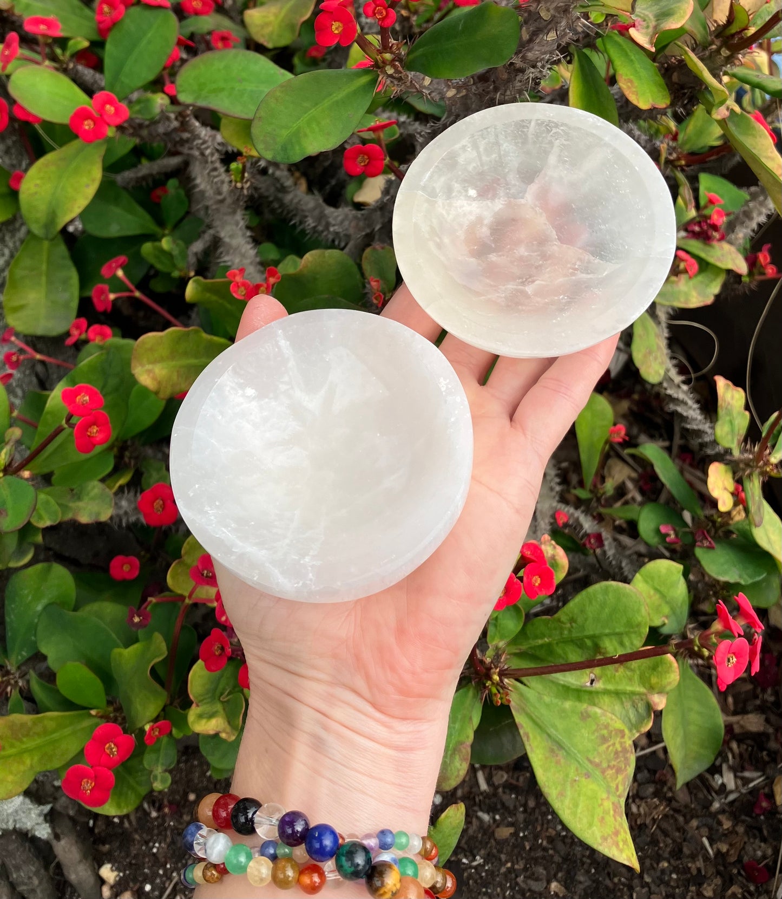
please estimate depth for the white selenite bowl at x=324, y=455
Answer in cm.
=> 32.9 centimetres
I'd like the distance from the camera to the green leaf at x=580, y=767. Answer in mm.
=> 334 millimetres
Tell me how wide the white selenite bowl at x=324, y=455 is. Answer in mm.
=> 100 millimetres
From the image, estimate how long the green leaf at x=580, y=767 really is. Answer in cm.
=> 7.4 centimetres
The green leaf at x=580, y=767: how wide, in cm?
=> 3.5 centimetres
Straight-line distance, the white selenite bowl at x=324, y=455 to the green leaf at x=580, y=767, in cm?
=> 13.7 centimetres
